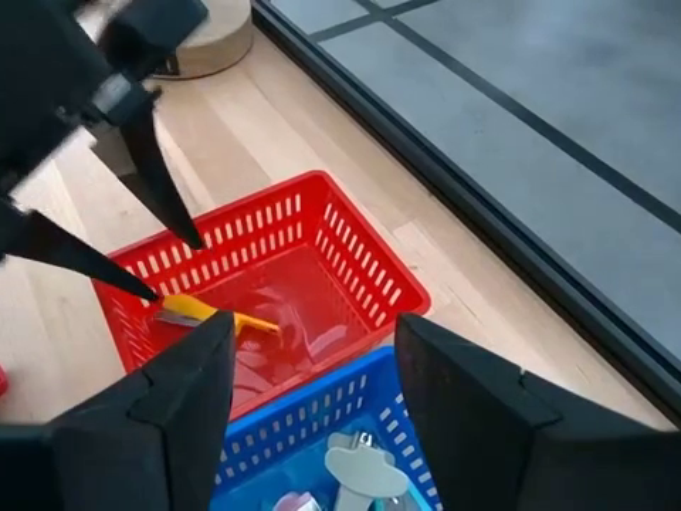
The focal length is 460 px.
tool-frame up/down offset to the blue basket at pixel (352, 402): down: 10.5 cm
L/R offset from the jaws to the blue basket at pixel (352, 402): right: 3.1 cm
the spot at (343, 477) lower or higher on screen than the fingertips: lower
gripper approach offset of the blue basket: 10.7 cm
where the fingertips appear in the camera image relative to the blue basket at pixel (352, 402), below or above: above
